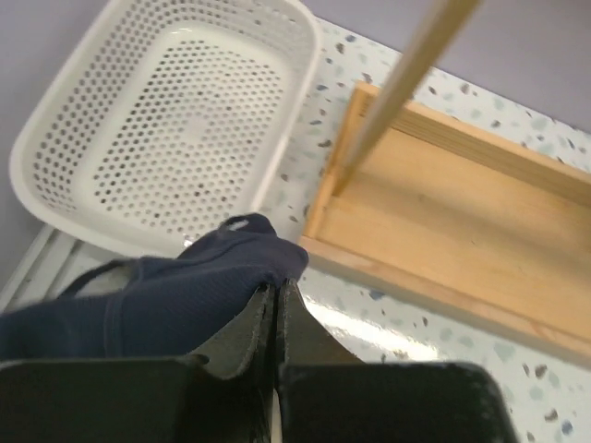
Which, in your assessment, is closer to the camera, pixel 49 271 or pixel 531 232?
pixel 49 271

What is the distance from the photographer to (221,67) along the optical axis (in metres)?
0.49

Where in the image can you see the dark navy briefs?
[166, 295]

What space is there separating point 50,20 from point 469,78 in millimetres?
548

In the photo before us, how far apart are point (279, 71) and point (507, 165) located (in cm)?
34.2

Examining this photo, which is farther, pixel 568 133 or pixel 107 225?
pixel 568 133

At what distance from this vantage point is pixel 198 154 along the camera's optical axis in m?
0.45

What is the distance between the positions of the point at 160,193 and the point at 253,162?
0.12m

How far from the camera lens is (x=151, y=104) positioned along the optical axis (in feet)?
1.51

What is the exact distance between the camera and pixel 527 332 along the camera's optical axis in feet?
1.31

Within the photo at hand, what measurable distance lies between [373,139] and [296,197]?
0.506ft

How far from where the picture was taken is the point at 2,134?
0.34 metres

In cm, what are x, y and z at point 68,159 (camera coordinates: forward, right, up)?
(40.3, -26.3, 7.4)

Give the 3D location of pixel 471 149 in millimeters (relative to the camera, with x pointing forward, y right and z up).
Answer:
(489, 232, 102)

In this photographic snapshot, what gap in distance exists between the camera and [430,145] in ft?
1.65

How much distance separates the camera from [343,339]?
42.0 cm

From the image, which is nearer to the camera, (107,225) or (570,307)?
(107,225)

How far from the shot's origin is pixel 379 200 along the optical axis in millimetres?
469
